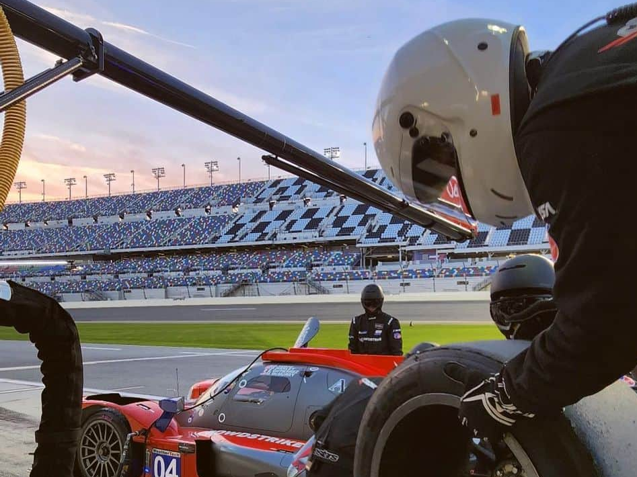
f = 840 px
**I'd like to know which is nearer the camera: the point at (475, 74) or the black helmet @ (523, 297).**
Pretty sure it's the point at (475, 74).

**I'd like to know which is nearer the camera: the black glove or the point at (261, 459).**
Pretty sure it's the black glove.

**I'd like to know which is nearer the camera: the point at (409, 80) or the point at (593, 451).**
Pretty sure it's the point at (593, 451).

